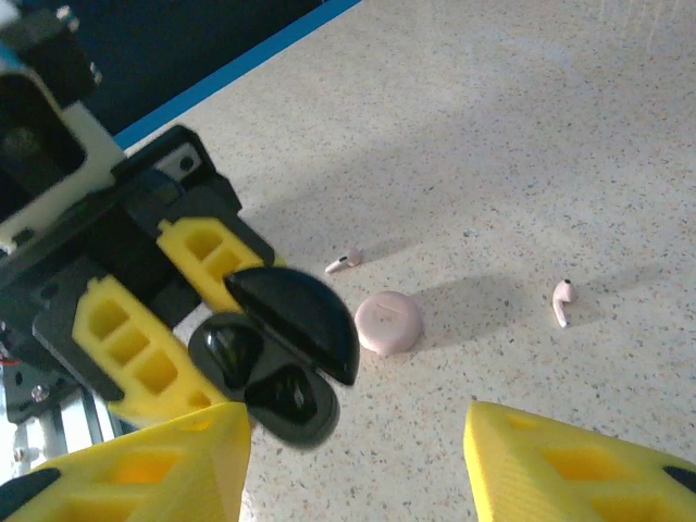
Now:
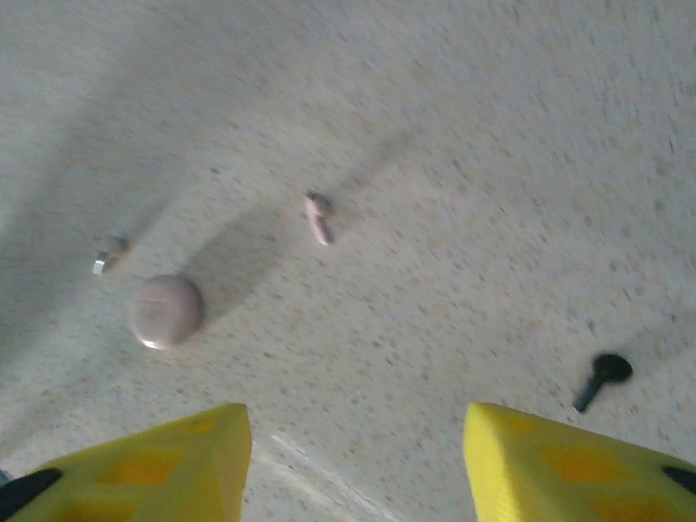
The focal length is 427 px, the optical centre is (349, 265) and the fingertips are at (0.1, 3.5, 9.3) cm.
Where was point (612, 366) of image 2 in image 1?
out of view
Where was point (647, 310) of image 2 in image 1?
out of view
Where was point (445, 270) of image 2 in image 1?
[685, 390]
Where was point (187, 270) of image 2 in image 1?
[414, 299]
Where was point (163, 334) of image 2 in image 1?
[385, 339]
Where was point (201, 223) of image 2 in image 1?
[439, 268]
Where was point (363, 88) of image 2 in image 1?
[626, 223]
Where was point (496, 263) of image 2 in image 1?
out of view
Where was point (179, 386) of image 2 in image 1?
[370, 392]
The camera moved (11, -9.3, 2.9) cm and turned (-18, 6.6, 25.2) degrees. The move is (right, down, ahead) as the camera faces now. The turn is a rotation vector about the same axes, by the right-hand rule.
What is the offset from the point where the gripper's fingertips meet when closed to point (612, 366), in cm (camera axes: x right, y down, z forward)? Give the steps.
In image 1: out of view, so can't triangulate
Depth ≈ 19.9 cm
Right of the camera ≈ 12.4 cm
Down from the camera ≈ 4.8 cm
Offset = (right, down, depth) - fingertips = (12.4, 4.8, 19.9) - (0.1, 3.5, 9.3) = (12.3, 1.3, 10.6) cm
Between the fingers? no
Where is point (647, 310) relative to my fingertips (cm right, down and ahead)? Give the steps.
In image 1: out of view, so can't triangulate
Depth ≈ 20.2 cm
Right of the camera ≈ 14.3 cm
Down from the camera ≈ 2.2 cm
Offset = (right, down, depth) - fingertips = (14.3, 2.2, 20.2) - (0.1, 3.5, 9.3) = (14.2, -1.3, 10.9) cm
Between the fingers? no
